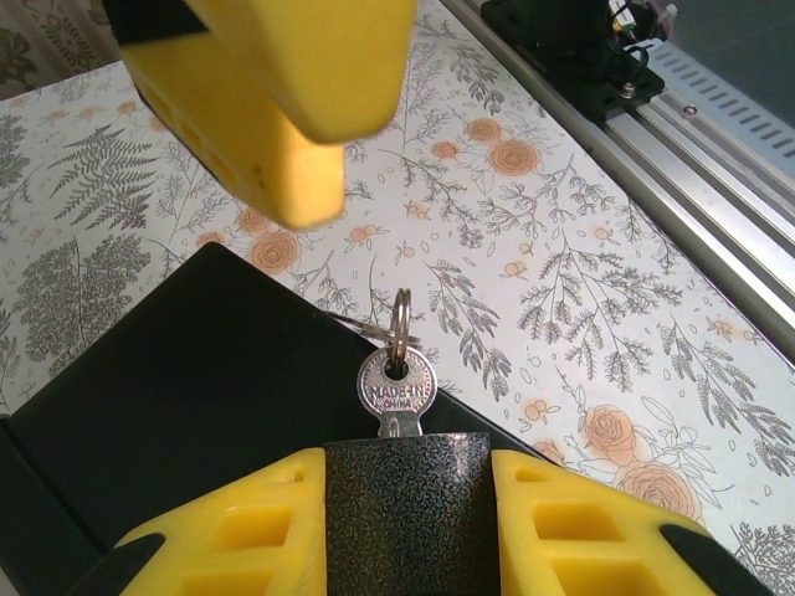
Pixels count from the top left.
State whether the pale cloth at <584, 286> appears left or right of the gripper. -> right
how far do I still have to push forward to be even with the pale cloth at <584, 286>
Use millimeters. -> It's 221 millimeters.
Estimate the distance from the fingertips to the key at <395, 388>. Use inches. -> The gap is 0.7 inches.
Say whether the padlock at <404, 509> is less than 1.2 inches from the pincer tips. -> yes
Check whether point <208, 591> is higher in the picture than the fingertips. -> No.
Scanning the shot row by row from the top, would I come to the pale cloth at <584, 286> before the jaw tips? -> Yes.
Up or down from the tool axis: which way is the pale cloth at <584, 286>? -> Go down.
